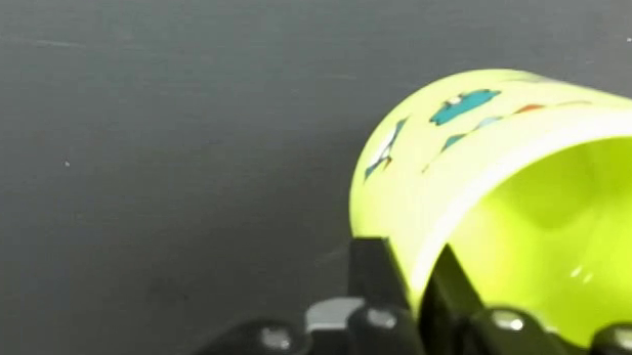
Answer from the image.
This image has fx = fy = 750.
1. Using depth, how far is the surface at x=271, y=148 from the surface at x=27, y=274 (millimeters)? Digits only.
135
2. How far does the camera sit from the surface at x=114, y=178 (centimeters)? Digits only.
33.9
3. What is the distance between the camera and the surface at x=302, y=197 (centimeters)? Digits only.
34.6
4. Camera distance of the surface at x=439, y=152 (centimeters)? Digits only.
17.8
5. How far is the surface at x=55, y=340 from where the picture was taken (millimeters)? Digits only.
367
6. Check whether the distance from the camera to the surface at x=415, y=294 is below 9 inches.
yes
